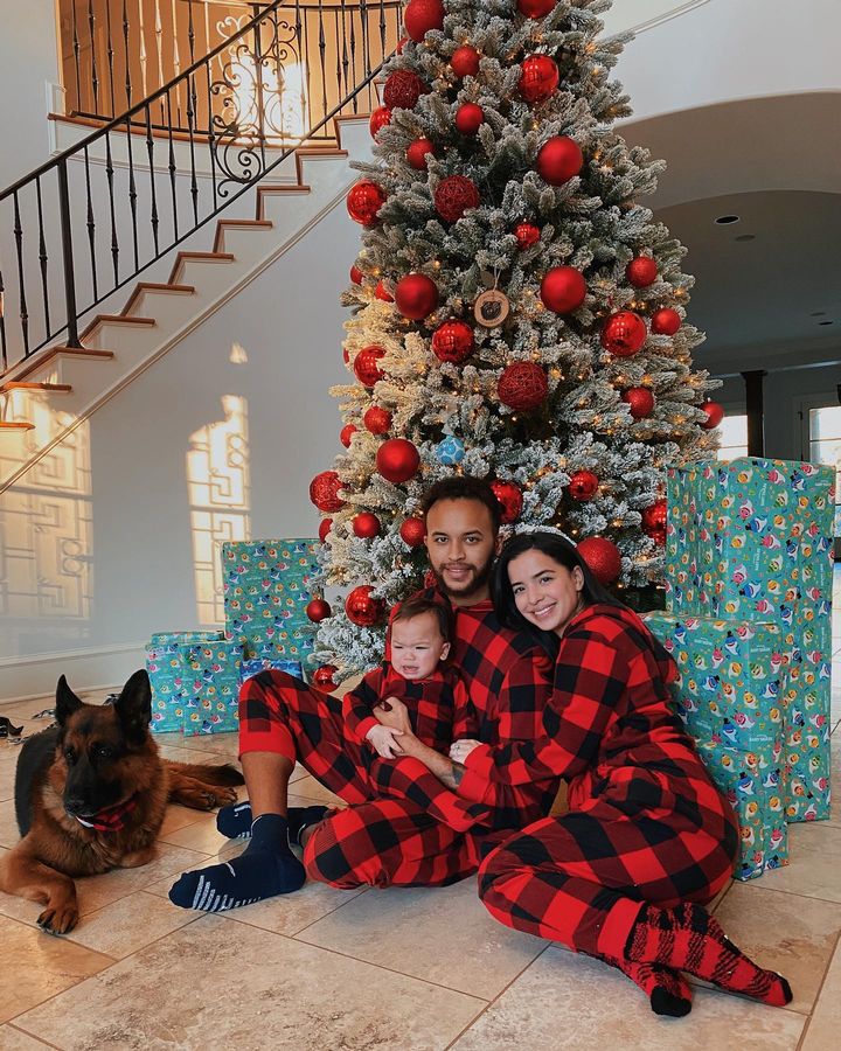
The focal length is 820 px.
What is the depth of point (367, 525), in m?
2.650
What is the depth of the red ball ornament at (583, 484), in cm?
241.2
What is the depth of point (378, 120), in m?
2.850
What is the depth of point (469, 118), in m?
2.472
